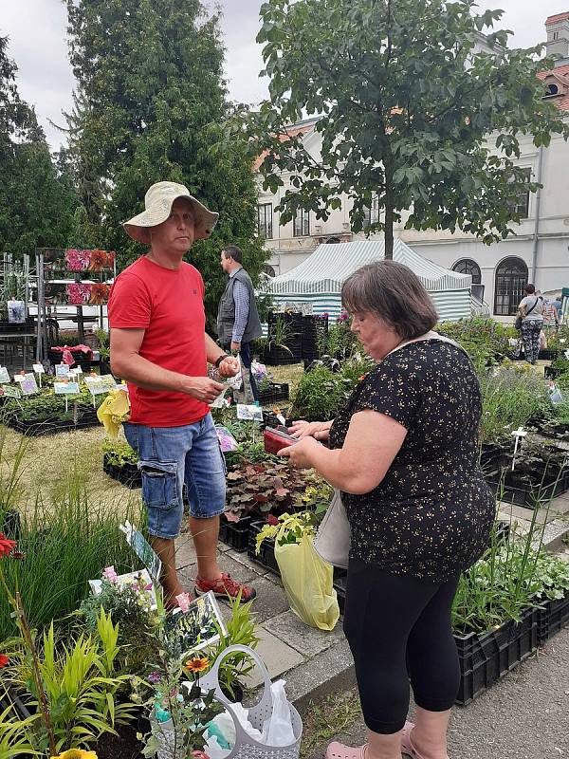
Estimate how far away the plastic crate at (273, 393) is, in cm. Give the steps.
Opposite edges: (257, 393), (289, 393)
True size ~ 39.4 cm
Apparent size = 289 - 257 = 32 px
Focal length ~ 600 px
Distance from the camera = focal length * true size / apparent size = 600 * 39.4 / 32 = 738.8 cm
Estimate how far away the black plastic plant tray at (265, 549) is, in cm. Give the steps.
Opposite edges: (258, 521), (267, 571)
True size ~ 27.4 cm
Apparent size = sqrt((267 - 258)**2 + (571 - 521)**2) = 51 px
Distance from the camera = focal length * true size / apparent size = 600 * 27.4 / 51 = 322.4 cm
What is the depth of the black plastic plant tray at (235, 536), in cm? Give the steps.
Opposite edges: (240, 518), (240, 552)
True size ~ 19.9 cm
Apparent size = 552 - 518 = 34 px
Distance from the camera = focal length * true size / apparent size = 600 * 19.9 / 34 = 351.2 cm
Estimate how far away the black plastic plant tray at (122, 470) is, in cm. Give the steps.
Opposite edges: (102, 466), (141, 478)
True size ~ 30.8 cm
Apparent size = sqrt((141 - 102)**2 + (478 - 466)**2) = 41 px
Distance from the camera = focal length * true size / apparent size = 600 * 30.8 / 41 = 450.7 cm
